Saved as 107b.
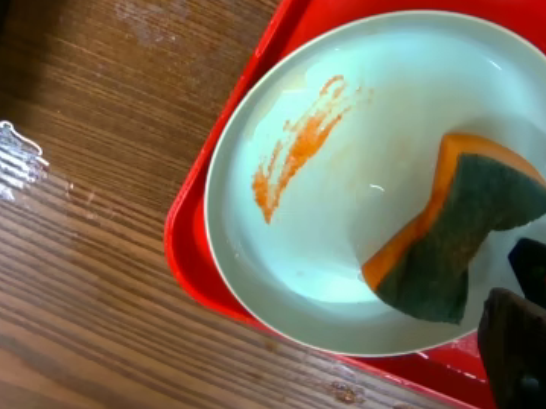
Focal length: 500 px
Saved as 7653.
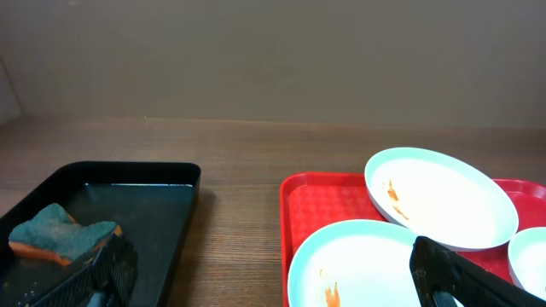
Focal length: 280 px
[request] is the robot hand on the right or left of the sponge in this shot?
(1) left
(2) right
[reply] 2
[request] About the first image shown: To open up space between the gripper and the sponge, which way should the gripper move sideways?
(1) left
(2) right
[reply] 1
